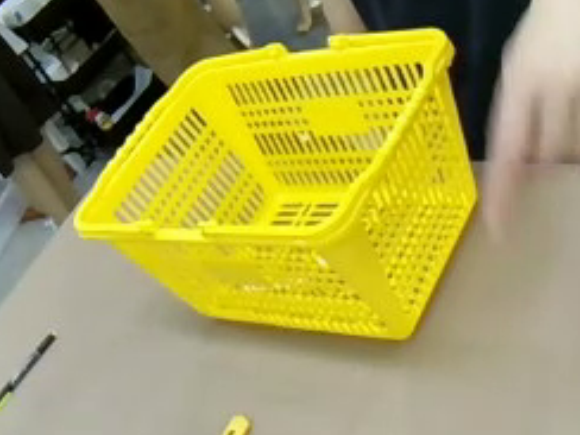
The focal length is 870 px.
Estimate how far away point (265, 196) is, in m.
1.008
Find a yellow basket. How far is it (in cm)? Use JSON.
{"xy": [291, 188], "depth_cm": 100.9}
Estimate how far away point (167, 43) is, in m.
2.337
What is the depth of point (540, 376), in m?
0.706
